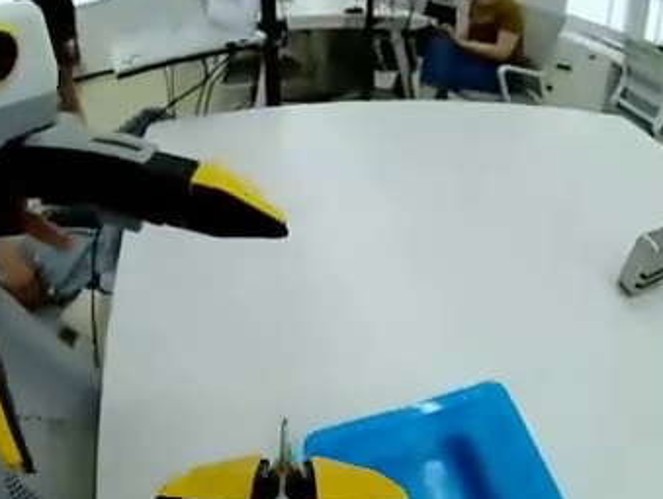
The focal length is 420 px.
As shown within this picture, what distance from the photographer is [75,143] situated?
15.2 cm

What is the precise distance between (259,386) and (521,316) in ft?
0.746

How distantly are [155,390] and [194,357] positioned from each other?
39 mm

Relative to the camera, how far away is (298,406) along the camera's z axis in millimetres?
260

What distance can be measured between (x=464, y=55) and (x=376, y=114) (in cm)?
131.3

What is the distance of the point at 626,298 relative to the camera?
35.4cm

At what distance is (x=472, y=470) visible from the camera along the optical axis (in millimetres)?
220

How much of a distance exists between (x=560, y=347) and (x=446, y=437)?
14.6 cm

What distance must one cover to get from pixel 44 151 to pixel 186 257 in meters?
0.226

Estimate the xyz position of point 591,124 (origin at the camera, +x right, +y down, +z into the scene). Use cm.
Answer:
(59.5, -27.8, 76.8)

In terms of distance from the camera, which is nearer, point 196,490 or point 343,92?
point 196,490

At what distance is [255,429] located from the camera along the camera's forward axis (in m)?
0.244

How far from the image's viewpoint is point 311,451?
0.185 metres

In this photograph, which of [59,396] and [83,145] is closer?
[83,145]

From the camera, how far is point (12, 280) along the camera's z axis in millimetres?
617

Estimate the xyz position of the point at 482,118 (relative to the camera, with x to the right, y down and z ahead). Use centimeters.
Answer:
(27.9, -23.6, 69.3)

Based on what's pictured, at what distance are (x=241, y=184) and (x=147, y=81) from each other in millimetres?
3683

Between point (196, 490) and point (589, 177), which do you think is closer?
point (196, 490)

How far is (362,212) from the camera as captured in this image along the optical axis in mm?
437

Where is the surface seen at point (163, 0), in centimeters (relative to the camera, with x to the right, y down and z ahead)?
(-146.3, -229.9, 305.3)

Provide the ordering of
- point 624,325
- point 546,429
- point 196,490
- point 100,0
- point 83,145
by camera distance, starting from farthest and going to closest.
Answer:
point 100,0, point 624,325, point 546,429, point 83,145, point 196,490

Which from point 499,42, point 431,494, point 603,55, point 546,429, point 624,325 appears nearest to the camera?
point 431,494

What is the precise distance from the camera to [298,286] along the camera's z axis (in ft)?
1.137
